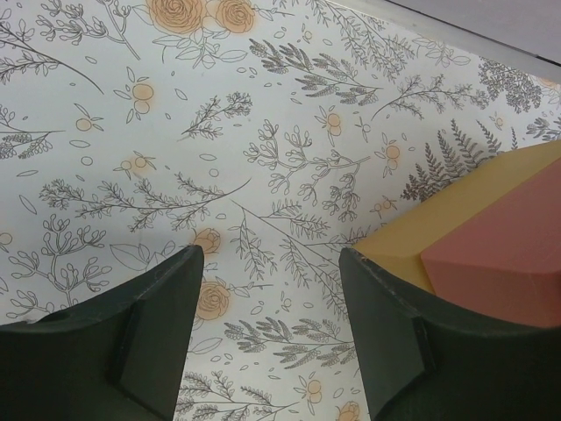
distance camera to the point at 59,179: 20.8 cm
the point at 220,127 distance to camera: 23.9 cm
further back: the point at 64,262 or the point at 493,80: The point at 493,80
